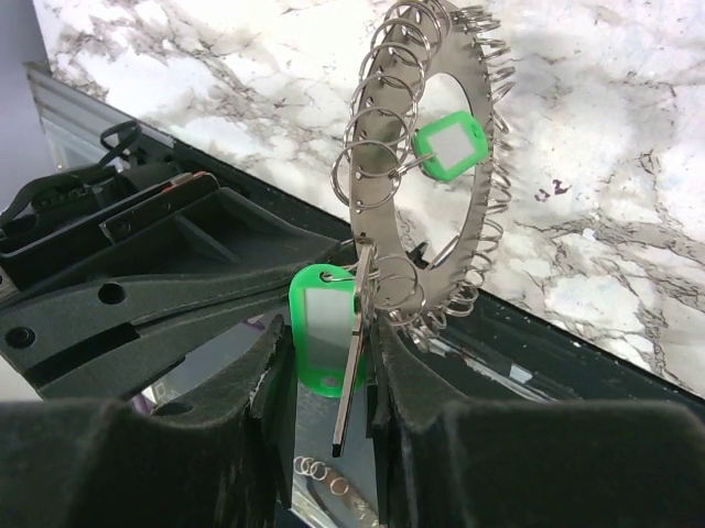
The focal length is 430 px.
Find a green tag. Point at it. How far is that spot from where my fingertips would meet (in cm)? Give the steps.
Where the fingertips would meet: at (338, 323), depth: about 14.9 cm
Green tag: at (322, 288), depth: about 11.8 cm
Forward = object depth - fingertip depth = 11.8 - 14.9 = -3.1 cm
Right of the fingertips: about -0.3 cm
Down from the fingertips: about -1.4 cm
Distance = sqrt(forward^2 + right^2 + down^2) = sqrt((-3.1)^2 + (-0.3)^2 + (-1.4)^2) = 3.4 cm
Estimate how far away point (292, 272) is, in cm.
14.1
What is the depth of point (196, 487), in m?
0.055
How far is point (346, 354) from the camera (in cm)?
12.5
